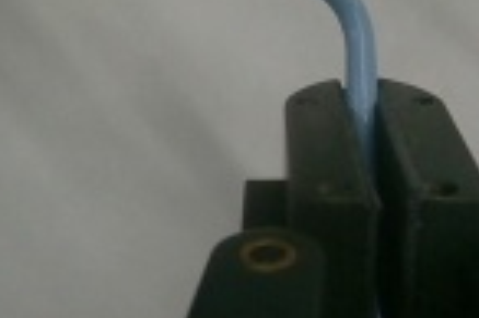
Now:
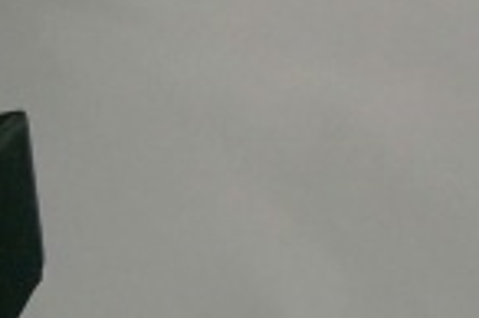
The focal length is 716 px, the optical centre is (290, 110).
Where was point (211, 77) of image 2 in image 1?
out of view
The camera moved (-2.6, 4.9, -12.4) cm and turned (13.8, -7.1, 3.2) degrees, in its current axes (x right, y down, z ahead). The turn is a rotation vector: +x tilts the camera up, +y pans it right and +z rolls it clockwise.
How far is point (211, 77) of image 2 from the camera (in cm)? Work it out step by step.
Same point in image 1: out of view, so can't triangulate
Depth ~ 29.5 cm
